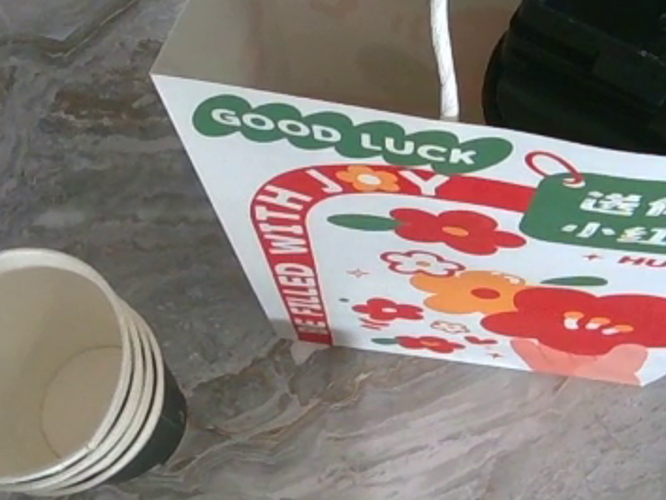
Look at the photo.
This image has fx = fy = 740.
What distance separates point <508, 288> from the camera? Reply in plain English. I'd estimate 11.7 inches.
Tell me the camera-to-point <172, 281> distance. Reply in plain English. The depth is 17.8 inches.
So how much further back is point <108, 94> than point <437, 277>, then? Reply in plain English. 8.0 inches.
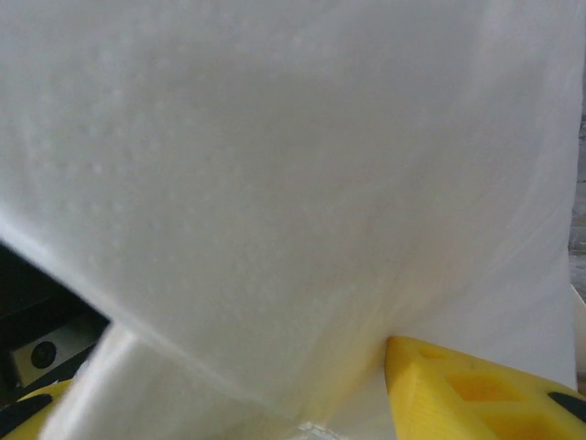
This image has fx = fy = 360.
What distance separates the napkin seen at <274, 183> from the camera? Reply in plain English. I'd estimate 2.9 inches.
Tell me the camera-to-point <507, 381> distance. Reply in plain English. The depth is 2.6 inches.
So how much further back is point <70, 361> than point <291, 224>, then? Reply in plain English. 0.9 inches.
